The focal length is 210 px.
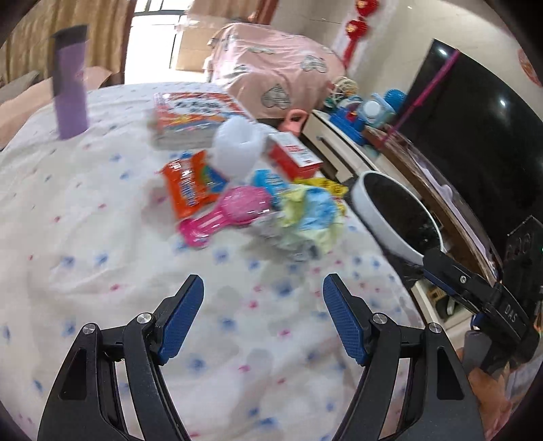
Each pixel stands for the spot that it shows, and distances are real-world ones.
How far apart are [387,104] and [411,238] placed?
3.472 ft

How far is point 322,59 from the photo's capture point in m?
1.139

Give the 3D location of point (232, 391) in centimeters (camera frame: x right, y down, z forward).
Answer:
(-1.9, 11.9, 11.1)

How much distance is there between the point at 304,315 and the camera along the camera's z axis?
0.167m

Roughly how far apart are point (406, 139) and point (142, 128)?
124.1 centimetres

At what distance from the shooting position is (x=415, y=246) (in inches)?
13.02

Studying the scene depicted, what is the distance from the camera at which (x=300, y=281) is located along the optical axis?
0.189m

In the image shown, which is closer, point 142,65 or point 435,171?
point 435,171

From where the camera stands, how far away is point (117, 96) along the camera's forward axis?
335 millimetres

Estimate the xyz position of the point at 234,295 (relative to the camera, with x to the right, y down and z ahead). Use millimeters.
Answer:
(-21, 59, 163)

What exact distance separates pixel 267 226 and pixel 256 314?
8.6 centimetres

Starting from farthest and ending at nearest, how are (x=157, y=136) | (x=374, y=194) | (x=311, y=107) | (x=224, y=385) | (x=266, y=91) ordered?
(x=311, y=107)
(x=266, y=91)
(x=374, y=194)
(x=157, y=136)
(x=224, y=385)

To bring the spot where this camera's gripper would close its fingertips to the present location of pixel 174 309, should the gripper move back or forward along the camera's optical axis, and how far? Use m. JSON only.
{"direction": "back", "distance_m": 0.049}

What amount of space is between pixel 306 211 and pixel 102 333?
0.556ft

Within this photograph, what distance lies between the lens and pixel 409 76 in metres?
0.861

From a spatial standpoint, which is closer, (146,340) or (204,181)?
(146,340)

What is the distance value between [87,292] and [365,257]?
11.48 inches

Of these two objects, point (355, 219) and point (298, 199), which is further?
point (355, 219)

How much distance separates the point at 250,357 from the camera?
0.433ft

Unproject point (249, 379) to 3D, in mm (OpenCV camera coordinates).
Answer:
(-8, 112, 120)

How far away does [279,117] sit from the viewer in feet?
4.423

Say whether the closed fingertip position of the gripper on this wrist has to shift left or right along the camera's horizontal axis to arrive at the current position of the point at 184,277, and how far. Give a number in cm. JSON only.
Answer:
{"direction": "left", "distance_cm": 6.2}

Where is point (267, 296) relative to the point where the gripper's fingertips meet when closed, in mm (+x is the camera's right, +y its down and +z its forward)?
(6, 27, 40)

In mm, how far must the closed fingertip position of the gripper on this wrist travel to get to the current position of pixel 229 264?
56

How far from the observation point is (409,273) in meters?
0.233

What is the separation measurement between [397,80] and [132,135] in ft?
5.212

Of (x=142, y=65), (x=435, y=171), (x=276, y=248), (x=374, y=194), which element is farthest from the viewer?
(x=142, y=65)
